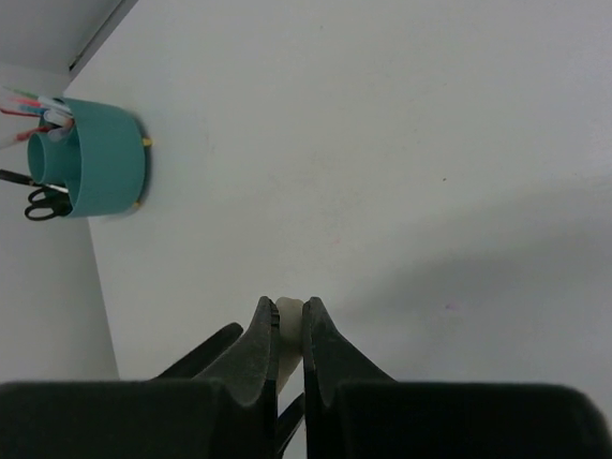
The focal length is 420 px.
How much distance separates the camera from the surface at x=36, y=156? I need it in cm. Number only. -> 51.8
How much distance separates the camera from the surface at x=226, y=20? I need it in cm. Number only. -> 43.8
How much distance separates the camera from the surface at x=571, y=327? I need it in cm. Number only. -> 26.0
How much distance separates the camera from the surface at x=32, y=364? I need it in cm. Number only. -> 66.3
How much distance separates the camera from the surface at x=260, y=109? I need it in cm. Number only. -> 41.7
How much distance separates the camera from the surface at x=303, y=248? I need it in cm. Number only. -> 39.5
